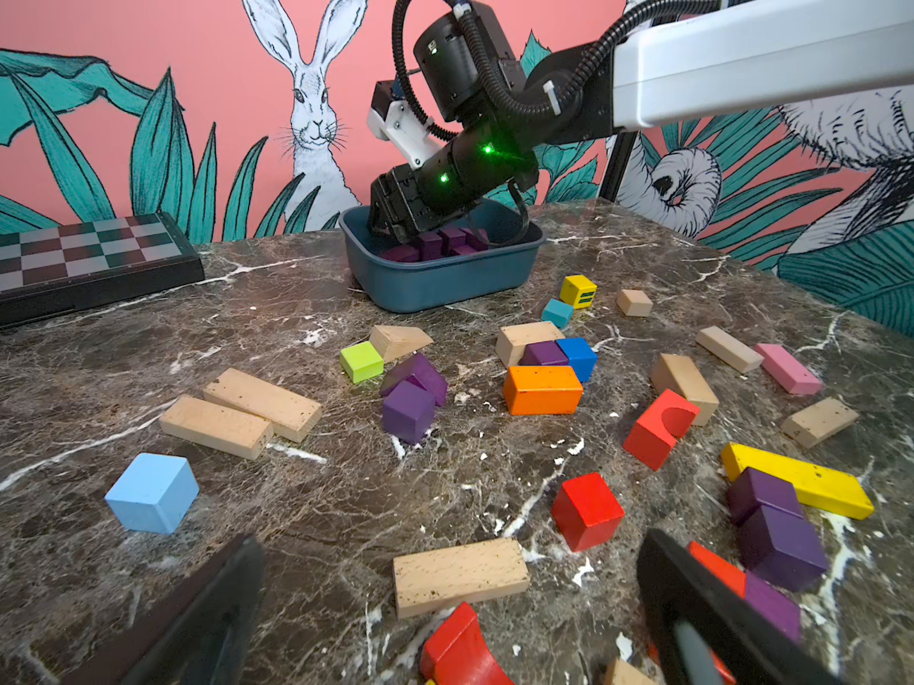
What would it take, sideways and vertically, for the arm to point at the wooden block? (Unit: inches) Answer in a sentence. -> To center the wooden block on the tool axis, the gripper moves 0.2 in right and 4.7 in down.
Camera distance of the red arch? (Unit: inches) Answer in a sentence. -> The red arch sits 7.0 in from the camera.
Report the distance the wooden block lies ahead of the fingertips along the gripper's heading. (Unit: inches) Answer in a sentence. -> The axial distance from the jaws to the wooden block is 2.8 in.
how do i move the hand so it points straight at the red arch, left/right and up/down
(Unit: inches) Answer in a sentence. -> To face the red arch head-on, the hand should translate 0.2 in right and 4.5 in down.
